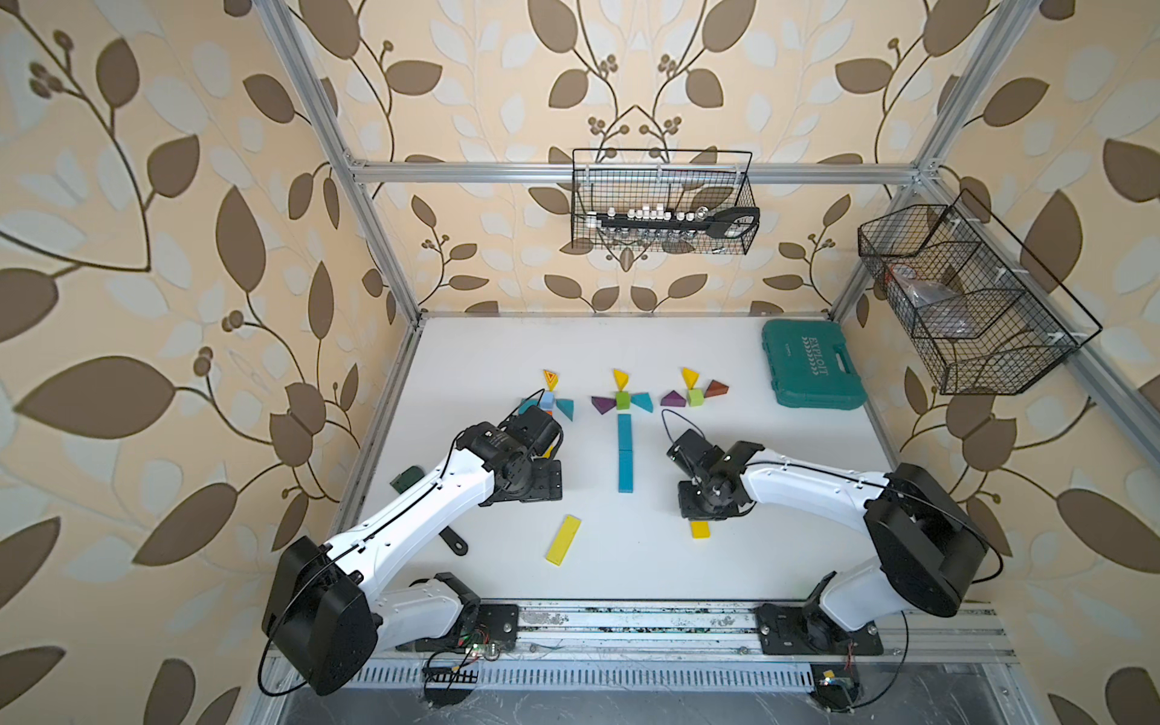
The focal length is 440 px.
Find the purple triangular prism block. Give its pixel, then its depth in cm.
(603, 404), 103.4 cm
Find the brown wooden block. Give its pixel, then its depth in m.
(716, 388), 1.044 m
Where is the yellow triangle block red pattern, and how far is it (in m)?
(551, 379), 1.064 m
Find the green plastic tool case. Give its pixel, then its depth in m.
(810, 364), 1.057 m
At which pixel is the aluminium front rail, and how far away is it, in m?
(731, 629), 0.762 m
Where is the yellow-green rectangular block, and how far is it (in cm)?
(565, 536), 85.8 cm
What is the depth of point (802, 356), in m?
1.08
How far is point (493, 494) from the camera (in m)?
0.56
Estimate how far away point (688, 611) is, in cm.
78.3
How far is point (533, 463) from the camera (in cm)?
73.8
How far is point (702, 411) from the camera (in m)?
1.04
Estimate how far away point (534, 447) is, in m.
0.65
